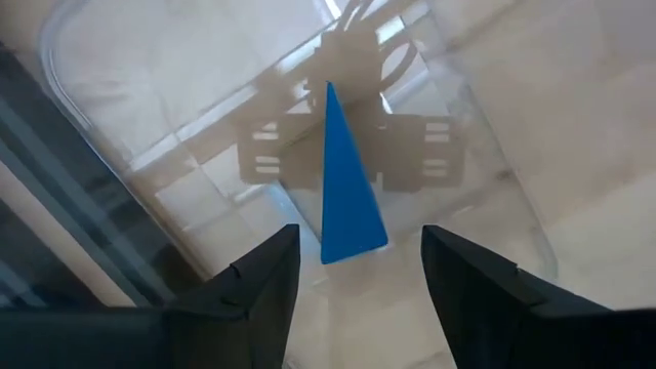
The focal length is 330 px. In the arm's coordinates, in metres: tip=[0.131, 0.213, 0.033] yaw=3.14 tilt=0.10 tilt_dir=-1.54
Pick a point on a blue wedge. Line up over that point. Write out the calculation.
Blue wedge: at (343, 195)
Going straight down, the gripper lands at: (359, 235)
Offset right in the picture ≈ -0.006 m
Offset up in the picture ≈ 0.015 m
Picture right, in the arm's axes = (cos(yaw), sin(yaw)) = (cos(3.14), sin(3.14)) = (-1.000, 0.002)
Picture up, in the arm's axes = (-sin(yaw), cos(yaw)) = (-0.002, -1.000)
Move = offset right · picture right + offset up · picture up = -0.006 · (-1.000, 0.002) + 0.015 · (-0.002, -1.000) = (0.006, -0.015) m
Goal = tip + move = (0.131, 0.213) + (0.006, -0.015) = (0.137, 0.198) m
Length of the move = √(0.006² + (-0.015)²) = 0.016 m
Lined up already (within 0.02 m)? 0.016 < 0.02, so yes
